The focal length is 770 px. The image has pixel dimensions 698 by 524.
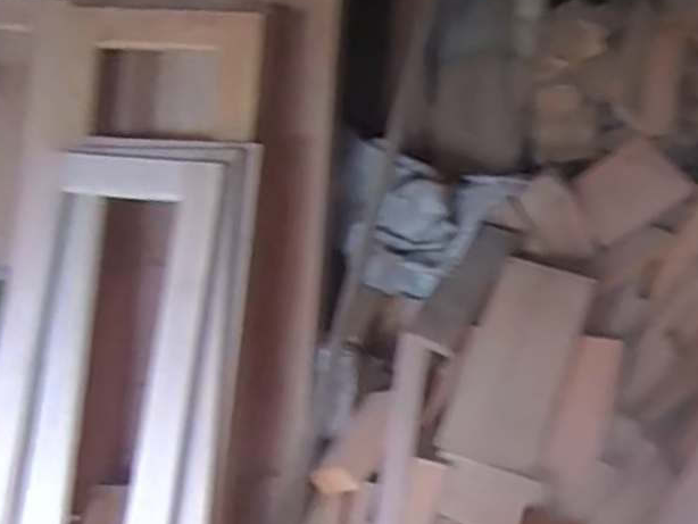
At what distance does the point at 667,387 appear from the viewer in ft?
5.086

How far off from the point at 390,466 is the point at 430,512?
124 mm

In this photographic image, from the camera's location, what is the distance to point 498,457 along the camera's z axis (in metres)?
1.550

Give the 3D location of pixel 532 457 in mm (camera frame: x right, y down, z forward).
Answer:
(363, 387, 1519)

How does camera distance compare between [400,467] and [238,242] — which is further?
[400,467]

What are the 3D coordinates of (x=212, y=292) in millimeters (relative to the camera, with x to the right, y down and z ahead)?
(-263, 59, 1484)

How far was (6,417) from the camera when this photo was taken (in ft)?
5.245

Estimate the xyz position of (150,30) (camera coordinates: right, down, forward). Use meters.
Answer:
(-0.345, -0.404, 1.346)

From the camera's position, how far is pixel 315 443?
1.632 m

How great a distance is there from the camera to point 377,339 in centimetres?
178.1

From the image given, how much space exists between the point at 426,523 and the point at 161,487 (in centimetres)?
53.3

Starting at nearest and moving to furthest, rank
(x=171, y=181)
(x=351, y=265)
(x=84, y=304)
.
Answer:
(x=171, y=181) < (x=84, y=304) < (x=351, y=265)

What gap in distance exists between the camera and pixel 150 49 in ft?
4.603

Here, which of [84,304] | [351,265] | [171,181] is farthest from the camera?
[351,265]

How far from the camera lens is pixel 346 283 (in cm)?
168.3

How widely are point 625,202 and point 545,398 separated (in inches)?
19.86

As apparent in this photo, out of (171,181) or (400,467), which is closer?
(171,181)

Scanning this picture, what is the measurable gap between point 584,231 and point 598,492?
2.000 ft

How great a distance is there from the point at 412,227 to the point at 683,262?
57.4 cm

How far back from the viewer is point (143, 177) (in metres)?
1.323

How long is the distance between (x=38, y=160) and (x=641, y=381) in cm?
125.8

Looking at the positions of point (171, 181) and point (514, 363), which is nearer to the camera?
point (171, 181)

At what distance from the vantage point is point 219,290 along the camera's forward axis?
4.860 ft
